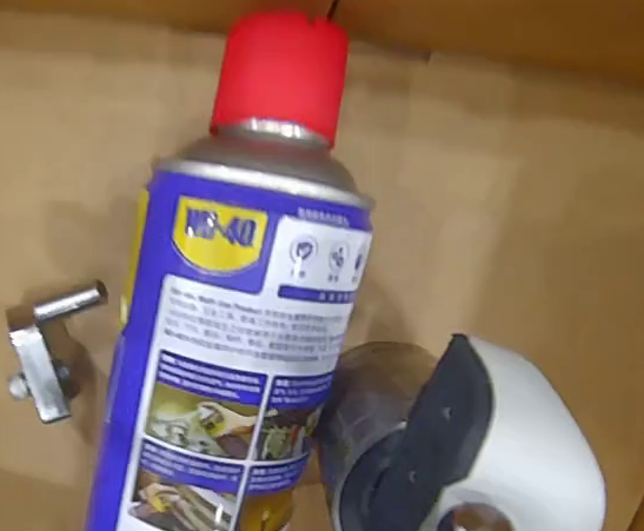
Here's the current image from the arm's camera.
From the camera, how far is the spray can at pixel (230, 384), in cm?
About 14.0 centimetres
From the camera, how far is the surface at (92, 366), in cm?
About 19.9 centimetres
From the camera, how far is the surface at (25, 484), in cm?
About 20.0 centimetres
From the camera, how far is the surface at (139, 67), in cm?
About 19.2 centimetres
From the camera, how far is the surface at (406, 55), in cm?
About 20.0 centimetres
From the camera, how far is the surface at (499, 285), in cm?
About 21.0 centimetres
